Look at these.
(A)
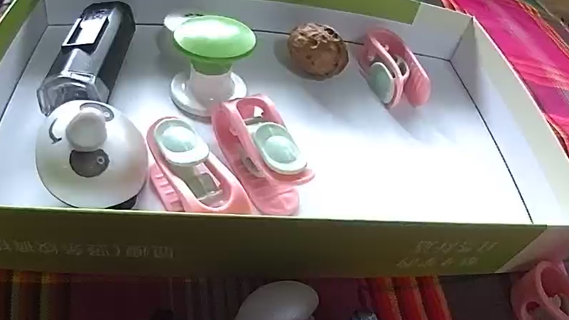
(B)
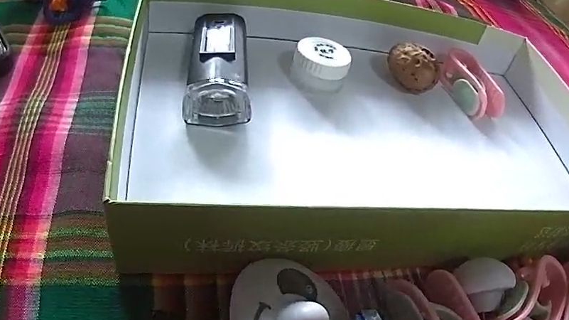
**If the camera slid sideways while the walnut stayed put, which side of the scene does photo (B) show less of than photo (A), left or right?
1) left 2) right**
2) right

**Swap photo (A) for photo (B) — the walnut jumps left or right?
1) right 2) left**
1) right

